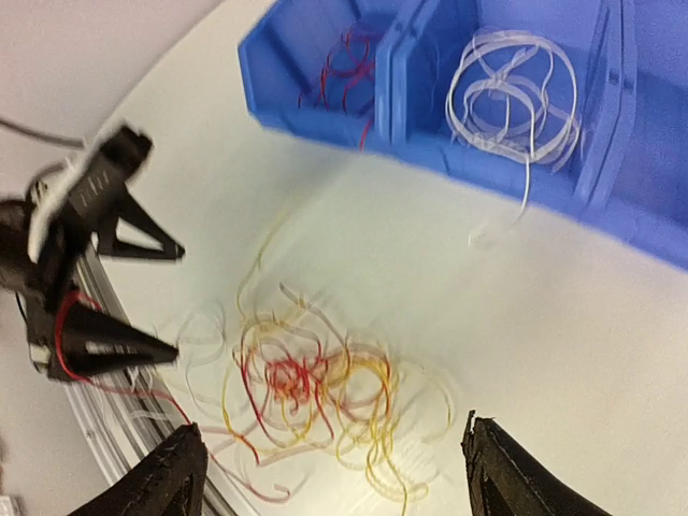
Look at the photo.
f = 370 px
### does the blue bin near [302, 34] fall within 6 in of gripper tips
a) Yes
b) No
b) No

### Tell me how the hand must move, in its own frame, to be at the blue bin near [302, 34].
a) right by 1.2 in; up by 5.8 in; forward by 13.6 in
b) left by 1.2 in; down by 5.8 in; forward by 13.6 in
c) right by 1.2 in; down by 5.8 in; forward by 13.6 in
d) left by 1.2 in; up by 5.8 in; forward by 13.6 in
d) left by 1.2 in; up by 5.8 in; forward by 13.6 in

